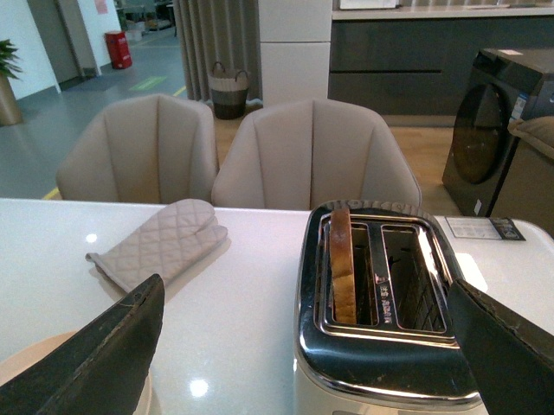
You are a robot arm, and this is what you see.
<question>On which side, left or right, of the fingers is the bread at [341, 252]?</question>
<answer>Pretty sure it's right.</answer>
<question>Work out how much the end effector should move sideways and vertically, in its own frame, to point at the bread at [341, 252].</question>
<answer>Go 4.9cm to the right and 11.5cm down.</answer>
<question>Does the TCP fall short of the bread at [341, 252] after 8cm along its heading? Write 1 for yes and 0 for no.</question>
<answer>1</answer>
